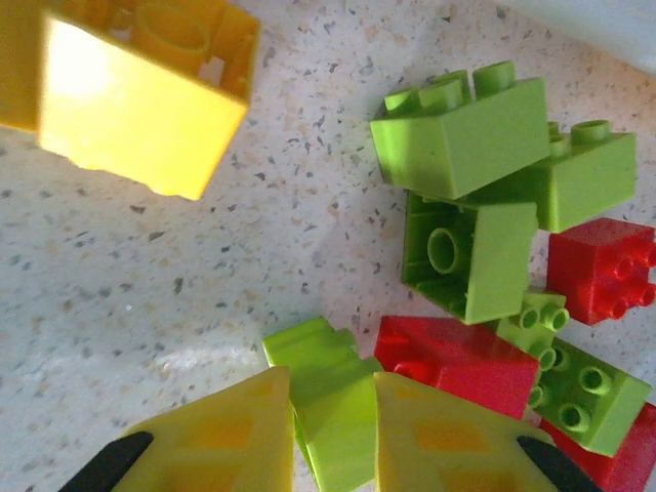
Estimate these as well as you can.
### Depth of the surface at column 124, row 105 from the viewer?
6.8 centimeters

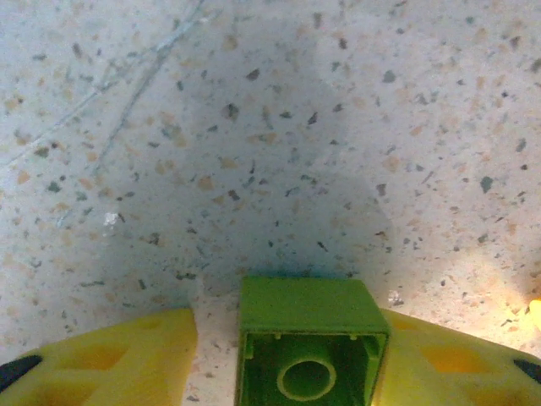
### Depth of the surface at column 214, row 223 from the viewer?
8.2 centimeters

